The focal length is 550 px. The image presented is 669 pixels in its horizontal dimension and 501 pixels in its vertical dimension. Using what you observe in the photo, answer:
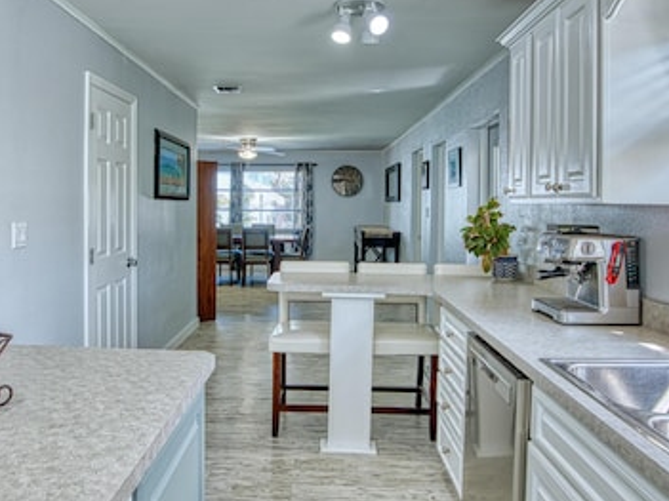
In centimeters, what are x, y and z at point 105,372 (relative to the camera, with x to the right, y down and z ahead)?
(-55, 29, 131)

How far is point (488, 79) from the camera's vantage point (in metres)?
3.78

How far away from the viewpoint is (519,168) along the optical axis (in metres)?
2.66

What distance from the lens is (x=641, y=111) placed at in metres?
1.79

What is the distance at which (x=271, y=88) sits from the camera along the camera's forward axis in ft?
15.2

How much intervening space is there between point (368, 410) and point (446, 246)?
2.73m

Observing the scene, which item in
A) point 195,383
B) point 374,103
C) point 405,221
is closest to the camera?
point 195,383

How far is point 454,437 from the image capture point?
8.10ft

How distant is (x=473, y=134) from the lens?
4281mm

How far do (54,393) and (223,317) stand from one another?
16.7 ft

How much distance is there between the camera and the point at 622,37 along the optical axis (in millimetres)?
1777

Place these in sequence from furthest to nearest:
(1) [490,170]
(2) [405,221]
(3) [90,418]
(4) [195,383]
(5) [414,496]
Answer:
(2) [405,221] → (1) [490,170] → (5) [414,496] → (4) [195,383] → (3) [90,418]

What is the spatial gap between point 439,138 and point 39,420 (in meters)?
4.90

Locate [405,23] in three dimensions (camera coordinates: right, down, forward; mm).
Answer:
(378, -1237, 2920)

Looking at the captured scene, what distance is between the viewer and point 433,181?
593 centimetres

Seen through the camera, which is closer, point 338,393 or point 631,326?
point 631,326

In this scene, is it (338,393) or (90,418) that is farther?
(338,393)

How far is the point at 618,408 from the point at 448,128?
13.5 feet

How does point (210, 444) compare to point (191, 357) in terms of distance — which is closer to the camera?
point (191, 357)

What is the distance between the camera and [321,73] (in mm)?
4075

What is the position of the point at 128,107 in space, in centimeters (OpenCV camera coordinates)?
(-140, -97, 358)

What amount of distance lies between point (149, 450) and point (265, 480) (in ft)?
5.92

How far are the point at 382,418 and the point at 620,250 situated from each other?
190 centimetres
